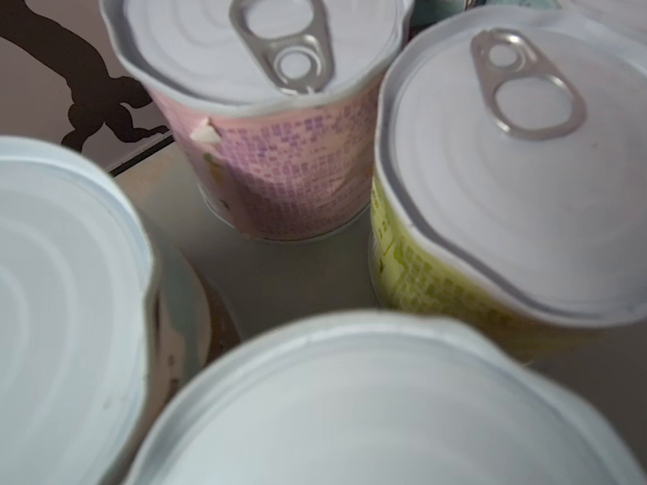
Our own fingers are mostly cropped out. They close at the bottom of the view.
- distance from fingertips to the white lid at (591,223): 7.1 centimetres
